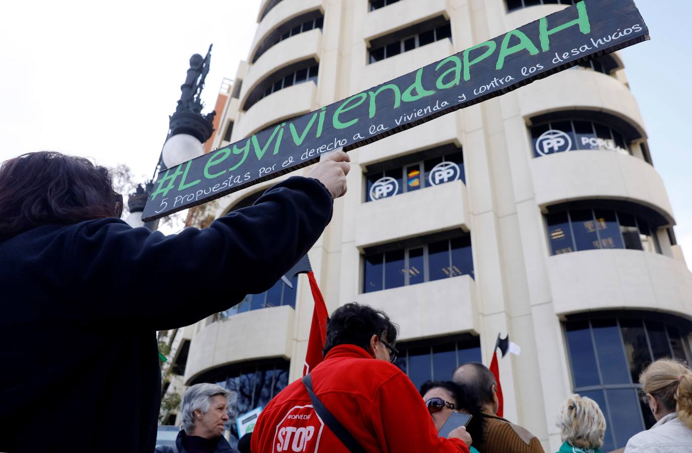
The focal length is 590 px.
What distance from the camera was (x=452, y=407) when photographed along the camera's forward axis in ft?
11.5

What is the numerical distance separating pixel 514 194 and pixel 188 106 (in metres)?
12.1

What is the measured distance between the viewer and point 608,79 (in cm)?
1686

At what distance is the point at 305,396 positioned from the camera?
275 cm

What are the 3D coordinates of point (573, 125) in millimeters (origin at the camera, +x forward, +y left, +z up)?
(16375, -6338, 2829)

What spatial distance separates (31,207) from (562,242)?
48.3 ft

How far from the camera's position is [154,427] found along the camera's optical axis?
1.29 metres

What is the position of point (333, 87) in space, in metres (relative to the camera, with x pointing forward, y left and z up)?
(20.80, 0.45, 4.91)

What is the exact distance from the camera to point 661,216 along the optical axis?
15.5 meters

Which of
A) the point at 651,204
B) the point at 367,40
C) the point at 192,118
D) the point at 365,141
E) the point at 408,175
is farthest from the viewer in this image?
the point at 367,40

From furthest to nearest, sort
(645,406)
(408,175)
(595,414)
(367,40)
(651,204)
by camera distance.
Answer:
(367,40) → (408,175) → (651,204) → (645,406) → (595,414)

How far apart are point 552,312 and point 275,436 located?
39.7 ft

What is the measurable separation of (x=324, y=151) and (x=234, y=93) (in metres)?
26.4

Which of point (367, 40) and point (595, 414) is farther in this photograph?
point (367, 40)

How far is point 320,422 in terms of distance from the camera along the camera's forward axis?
98.8 inches

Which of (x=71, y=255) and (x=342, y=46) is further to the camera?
(x=342, y=46)

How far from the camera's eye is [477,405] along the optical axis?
12.1 ft

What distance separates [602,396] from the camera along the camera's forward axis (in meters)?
12.3

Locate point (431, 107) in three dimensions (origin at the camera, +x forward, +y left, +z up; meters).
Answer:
(3.35, -0.49, 0.68)

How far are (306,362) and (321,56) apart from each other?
61.1 feet

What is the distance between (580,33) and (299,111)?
1744cm

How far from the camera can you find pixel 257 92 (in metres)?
23.5

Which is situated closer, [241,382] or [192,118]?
[192,118]
